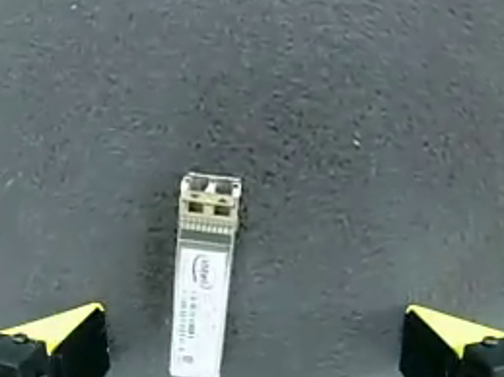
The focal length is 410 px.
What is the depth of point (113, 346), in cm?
10.1
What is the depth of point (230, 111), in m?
0.097
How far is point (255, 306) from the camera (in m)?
0.100
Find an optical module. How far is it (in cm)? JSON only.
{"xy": [205, 205], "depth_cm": 9.2}
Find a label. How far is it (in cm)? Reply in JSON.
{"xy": [201, 309], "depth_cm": 9.5}
